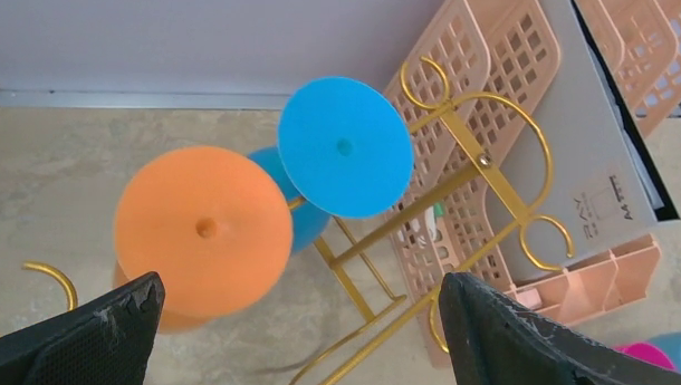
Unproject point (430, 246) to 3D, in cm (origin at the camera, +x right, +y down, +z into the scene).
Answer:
(9.9, 6.0, 53.2)

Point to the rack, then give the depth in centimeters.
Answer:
[485,161], 27.8 centimeters

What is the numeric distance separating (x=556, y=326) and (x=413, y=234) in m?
0.47

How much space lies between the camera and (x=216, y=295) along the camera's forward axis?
19.8 centimetres

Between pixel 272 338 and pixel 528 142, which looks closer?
pixel 528 142

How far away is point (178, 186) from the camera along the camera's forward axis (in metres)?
0.21

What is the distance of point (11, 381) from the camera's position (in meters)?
0.07

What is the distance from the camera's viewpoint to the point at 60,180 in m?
0.53

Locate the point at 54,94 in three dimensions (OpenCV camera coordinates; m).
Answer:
(-0.337, -0.115, 0.559)

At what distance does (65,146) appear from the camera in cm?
54.0

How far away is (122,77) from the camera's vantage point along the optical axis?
56.1 centimetres

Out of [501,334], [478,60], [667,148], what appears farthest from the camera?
[667,148]

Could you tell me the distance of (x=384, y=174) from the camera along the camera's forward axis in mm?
246

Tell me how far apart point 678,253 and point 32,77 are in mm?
939

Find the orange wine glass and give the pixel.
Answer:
[203,228]

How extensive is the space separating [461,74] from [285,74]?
0.824 feet

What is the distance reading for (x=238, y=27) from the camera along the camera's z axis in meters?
0.51

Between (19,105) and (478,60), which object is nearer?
(478,60)

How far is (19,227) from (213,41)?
0.28m
